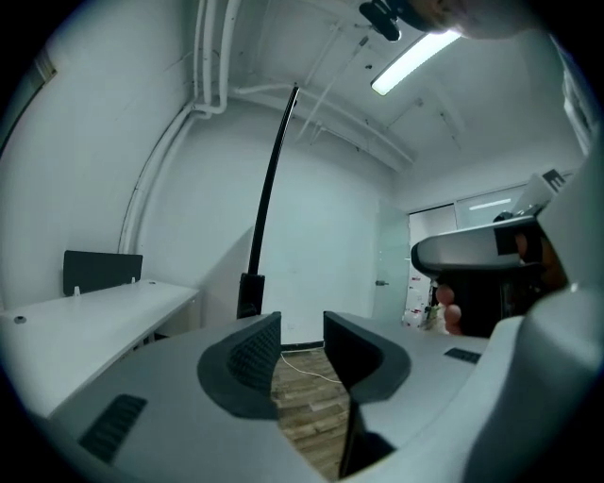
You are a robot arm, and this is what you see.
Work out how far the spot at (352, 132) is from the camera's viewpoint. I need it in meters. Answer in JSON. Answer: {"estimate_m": 1.903}
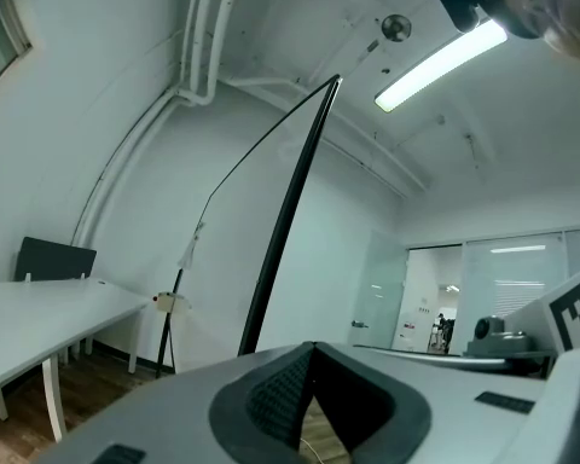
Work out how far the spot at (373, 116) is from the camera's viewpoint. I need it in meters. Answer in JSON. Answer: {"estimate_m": 2.124}
